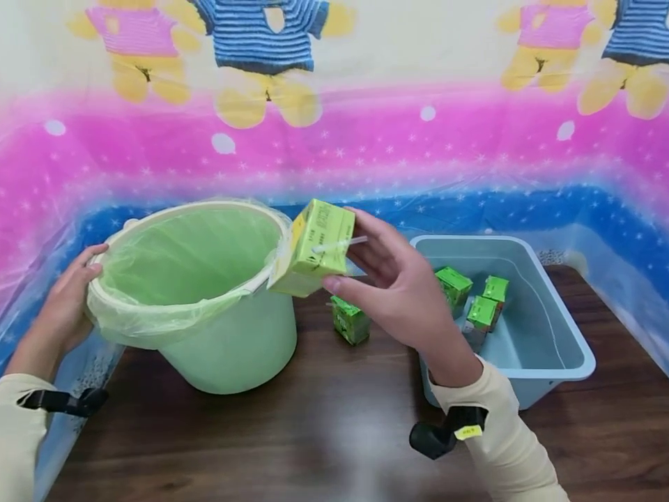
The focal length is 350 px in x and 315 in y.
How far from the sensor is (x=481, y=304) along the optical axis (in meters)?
0.60

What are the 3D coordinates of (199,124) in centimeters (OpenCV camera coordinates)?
(-22.1, -23.0, 59.2)

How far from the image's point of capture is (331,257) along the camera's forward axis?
27.5cm

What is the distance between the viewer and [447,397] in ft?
1.02

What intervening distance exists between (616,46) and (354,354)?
0.75 meters

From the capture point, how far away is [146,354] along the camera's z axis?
0.68 meters

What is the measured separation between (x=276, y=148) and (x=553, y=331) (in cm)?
56.8

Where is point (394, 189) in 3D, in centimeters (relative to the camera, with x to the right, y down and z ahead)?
(12.3, -13.7, 70.2)

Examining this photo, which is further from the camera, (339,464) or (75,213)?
(75,213)

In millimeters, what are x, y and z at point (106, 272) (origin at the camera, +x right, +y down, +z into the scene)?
(-298, 31, 480)

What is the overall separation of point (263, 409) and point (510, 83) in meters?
0.74

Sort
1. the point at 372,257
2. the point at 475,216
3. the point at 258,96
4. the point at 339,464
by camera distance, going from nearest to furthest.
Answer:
1. the point at 372,257
2. the point at 339,464
3. the point at 258,96
4. the point at 475,216

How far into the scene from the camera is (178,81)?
55.0cm

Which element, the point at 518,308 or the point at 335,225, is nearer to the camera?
the point at 335,225

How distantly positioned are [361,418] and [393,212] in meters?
0.44

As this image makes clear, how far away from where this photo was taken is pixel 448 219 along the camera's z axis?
757mm

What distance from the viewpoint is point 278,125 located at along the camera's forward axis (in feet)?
1.96

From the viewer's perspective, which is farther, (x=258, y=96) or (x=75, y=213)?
(x=75, y=213)

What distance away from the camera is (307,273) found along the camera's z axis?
0.908 ft

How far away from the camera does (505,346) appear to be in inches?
25.90

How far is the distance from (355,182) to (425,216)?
7.10 inches

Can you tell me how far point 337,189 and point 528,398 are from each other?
0.53 meters

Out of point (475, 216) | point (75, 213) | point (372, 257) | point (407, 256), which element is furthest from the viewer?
point (475, 216)
